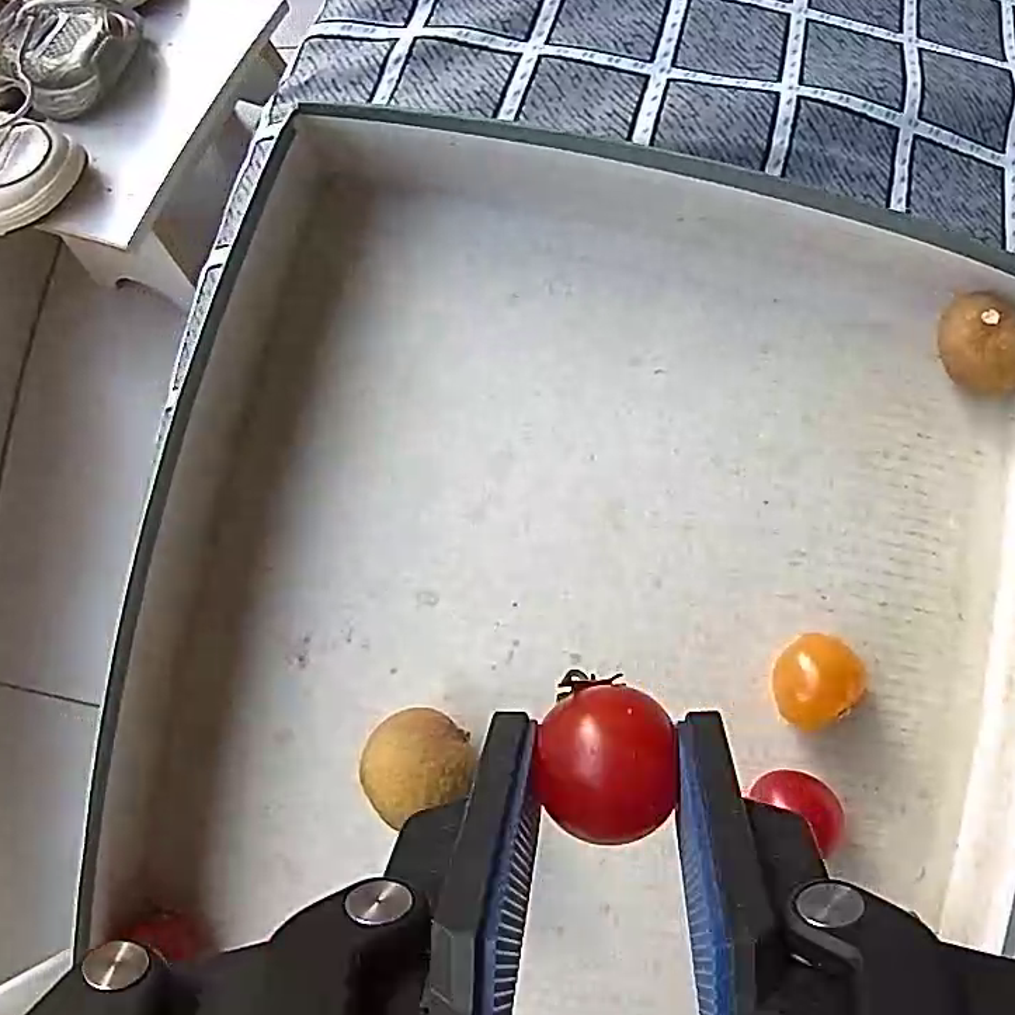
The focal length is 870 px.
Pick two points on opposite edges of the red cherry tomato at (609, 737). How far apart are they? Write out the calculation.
Actual size ~ 2.3 cm
Opposite edges: (596, 843), (617, 675)
Size in pixels = sqrt((617 - 596)**2 + (843 - 675)**2) = 169 px
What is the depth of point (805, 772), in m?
0.19
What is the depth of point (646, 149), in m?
0.20
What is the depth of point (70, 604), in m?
0.72
